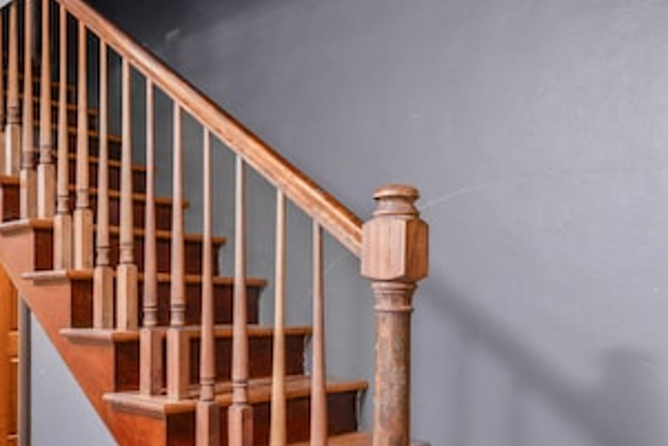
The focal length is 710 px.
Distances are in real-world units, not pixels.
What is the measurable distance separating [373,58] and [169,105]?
1031mm

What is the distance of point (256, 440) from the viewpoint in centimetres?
195

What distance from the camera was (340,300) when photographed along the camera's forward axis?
7.91ft

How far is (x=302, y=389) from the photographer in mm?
2086

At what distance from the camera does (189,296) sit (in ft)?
8.05

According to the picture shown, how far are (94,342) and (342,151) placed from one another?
1083mm

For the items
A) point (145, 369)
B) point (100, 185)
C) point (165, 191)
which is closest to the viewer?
point (145, 369)

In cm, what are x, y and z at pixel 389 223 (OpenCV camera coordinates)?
(9, 0, 133)

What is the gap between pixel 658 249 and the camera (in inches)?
72.5

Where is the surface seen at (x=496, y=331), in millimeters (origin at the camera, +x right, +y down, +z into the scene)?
(441, 311, 2060)

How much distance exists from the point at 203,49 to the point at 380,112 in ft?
3.16

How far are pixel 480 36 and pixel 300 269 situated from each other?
933 millimetres

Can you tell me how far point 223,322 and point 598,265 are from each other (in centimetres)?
126

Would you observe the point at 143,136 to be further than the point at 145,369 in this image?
Yes

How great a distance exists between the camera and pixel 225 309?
2.59m

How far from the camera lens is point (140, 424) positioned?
68.6 inches

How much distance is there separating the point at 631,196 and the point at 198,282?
1.32 meters

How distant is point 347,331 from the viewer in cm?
239

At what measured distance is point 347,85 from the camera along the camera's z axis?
2.51 m

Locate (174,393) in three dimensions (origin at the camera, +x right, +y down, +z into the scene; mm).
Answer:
(-408, 436, 1731)

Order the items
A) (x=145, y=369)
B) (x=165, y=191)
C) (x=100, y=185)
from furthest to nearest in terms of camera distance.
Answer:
1. (x=165, y=191)
2. (x=100, y=185)
3. (x=145, y=369)

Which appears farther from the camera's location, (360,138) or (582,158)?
(360,138)

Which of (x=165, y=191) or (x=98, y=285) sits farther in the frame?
(x=165, y=191)
